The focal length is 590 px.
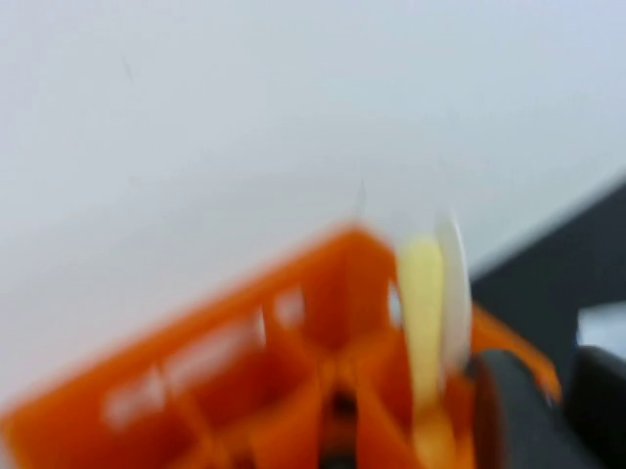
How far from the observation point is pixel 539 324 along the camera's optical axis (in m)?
0.474

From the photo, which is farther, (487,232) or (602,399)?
(487,232)

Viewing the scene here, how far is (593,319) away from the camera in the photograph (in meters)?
0.469

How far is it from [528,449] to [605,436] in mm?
29

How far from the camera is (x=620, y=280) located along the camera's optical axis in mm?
499

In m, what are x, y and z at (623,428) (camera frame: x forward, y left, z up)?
(0.092, -0.049, -0.029)

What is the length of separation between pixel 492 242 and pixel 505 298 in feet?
0.212

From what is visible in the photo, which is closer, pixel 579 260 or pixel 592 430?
pixel 592 430

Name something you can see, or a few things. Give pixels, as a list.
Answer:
- holder (245,392)

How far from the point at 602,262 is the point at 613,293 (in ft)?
0.114

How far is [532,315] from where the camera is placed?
0.481m

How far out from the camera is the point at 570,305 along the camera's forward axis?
1.593ft

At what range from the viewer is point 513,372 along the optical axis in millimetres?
97

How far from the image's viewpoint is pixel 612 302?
48.5 cm

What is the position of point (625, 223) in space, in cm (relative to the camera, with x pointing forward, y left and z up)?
(54.5, -28.9, 1.8)

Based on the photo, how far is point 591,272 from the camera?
508 mm

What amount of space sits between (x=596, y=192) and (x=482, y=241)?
0.131 meters
